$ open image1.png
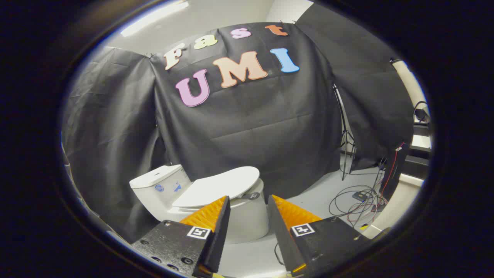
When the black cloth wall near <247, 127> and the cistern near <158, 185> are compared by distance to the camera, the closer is the cistern.
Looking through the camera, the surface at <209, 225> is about 73 millimetres away.
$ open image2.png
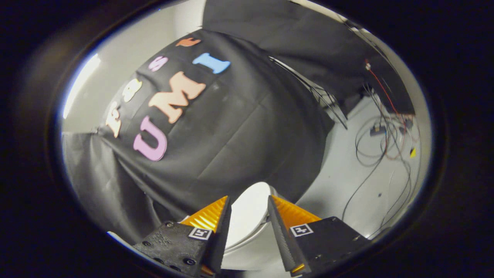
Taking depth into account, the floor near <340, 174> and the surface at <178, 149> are 1019 millimetres apart.
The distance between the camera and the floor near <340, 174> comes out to 567 millimetres.
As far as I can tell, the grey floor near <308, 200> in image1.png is 727 millimetres from the camera.
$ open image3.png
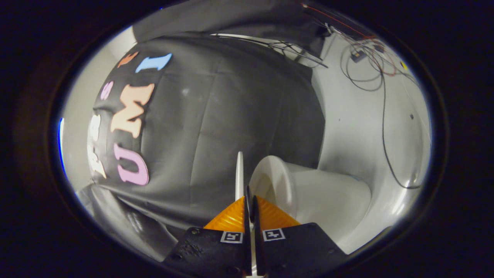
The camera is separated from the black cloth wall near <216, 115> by 518 millimetres.
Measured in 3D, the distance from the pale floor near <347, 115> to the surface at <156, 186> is 1133 millimetres.
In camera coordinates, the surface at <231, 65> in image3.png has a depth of 477 millimetres.
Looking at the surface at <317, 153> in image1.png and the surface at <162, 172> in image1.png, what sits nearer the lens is the surface at <162, 172> in image1.png.
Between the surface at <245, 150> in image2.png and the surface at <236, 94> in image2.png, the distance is 390 millimetres.
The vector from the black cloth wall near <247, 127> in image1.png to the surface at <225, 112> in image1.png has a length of 193 millimetres.
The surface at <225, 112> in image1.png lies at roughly 824 millimetres from the camera.
